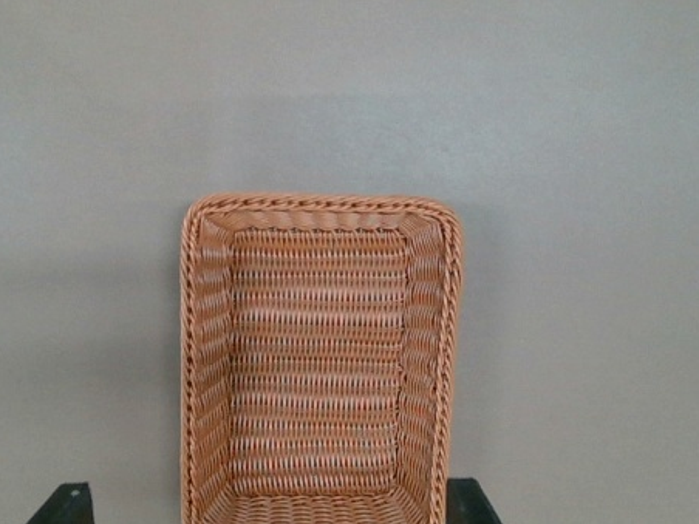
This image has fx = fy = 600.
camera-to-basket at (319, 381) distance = 59 cm.
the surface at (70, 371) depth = 58 cm.
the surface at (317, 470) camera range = 60 cm.
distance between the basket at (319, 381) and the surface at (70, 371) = 25 cm.
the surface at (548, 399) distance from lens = 61 cm.
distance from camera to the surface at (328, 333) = 58 cm.
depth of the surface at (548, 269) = 59 cm.
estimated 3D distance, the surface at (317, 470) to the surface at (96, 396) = 23 cm.
